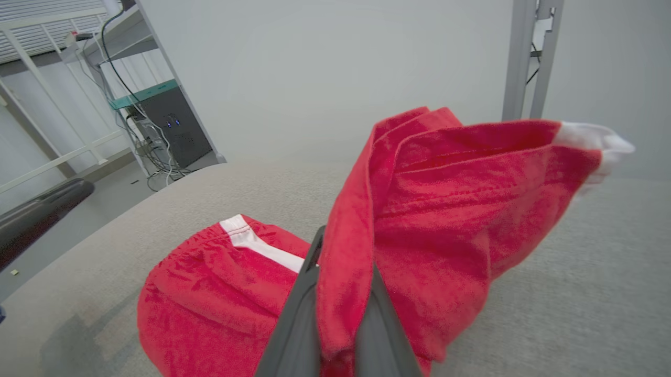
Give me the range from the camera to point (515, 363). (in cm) I'd say 14.5 cm.
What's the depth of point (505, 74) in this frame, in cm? Looks like 46.9 cm.
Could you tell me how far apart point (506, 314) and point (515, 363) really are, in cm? Straight line: 3.1 cm.
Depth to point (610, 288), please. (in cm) Roughly 16.4 cm from the viewpoint.
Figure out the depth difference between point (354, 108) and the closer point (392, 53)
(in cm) About 11.6 cm.
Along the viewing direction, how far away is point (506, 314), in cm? Point (506, 314) sits about 16.7 cm away.
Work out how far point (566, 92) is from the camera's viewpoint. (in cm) It's roughly 44.3 cm from the lens.
